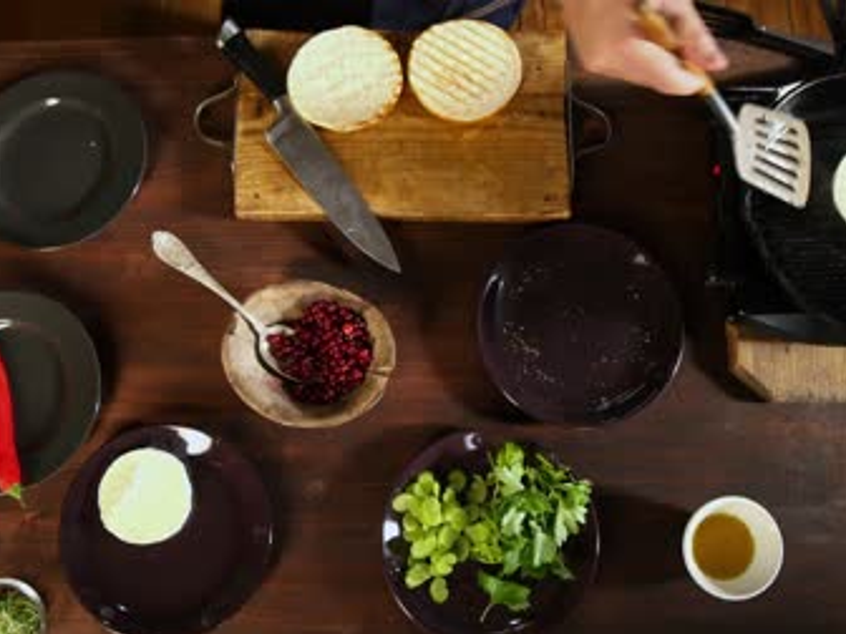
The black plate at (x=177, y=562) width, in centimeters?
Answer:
Approximately 22.0 centimeters
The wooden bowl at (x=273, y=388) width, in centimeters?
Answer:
Approximately 17.4 centimeters
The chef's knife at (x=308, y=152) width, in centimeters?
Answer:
Approximately 4.3 centimeters
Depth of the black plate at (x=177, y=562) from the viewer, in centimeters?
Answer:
Approximately 129.2 centimeters
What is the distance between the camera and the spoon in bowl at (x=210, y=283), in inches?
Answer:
Approximately 51.7 inches
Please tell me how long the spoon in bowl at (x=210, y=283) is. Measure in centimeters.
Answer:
Approximately 21.7 centimeters
